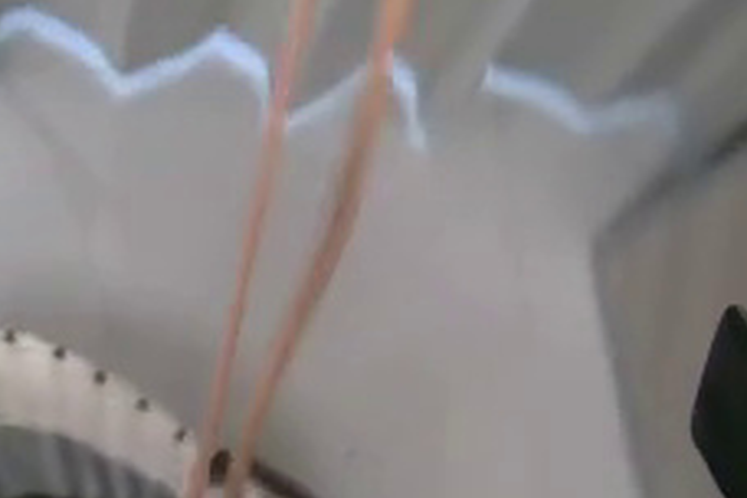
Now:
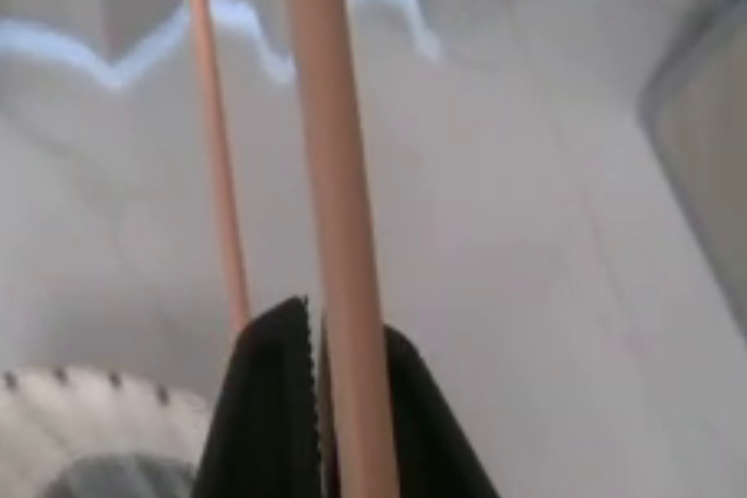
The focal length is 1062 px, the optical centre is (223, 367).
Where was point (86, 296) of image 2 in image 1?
[41, 281]
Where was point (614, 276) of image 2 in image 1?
[532, 392]
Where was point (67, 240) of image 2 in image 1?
[36, 225]
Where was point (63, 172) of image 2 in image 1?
[50, 160]
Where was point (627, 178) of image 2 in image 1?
[565, 306]
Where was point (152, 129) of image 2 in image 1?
[144, 144]
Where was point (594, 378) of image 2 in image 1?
[492, 479]
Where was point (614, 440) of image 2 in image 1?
out of view
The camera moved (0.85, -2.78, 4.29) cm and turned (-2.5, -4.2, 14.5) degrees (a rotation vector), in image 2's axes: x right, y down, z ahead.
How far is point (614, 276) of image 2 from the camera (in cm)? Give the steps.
In image 1: (532, 392)
Lens distortion: small
Without the rotation = (532, 392) rotated by (2.5, 4.2, -14.5) degrees = (609, 256)
Disparity in y = 256 − 276 = -20 px
Pixels from centre = 256 − 367 = -111 px
Depth = (focal length × move down − pixels from centre × move ahead) ÷ disparity = (1062 × (-2.78) − (-111) × 4.29) ÷ (-20) = (-2952.36 − (-476.19)) ÷ (-20) = -2476.17 ÷ (-20) = 123.8 cm
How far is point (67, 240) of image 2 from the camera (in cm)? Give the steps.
In image 1: (36, 225)
Lens distortion: small
Without the rotation = (36, 225) rotated by (2.5, 4.2, -14.5) degrees = (79, 221)
Disparity in y = 221 − 240 = -19 px
Pixels from centre = 221 − 367 = -146 px
Depth = (focal length × move down − pixels from centre × move ahead) ÷ disparity = (1062 × (-2.78) − (-146) × 4.29) ÷ (-19) = (-2952.36 − (-626.34)) ÷ (-19) = -2326.02 ÷ (-19) = 122.4 cm
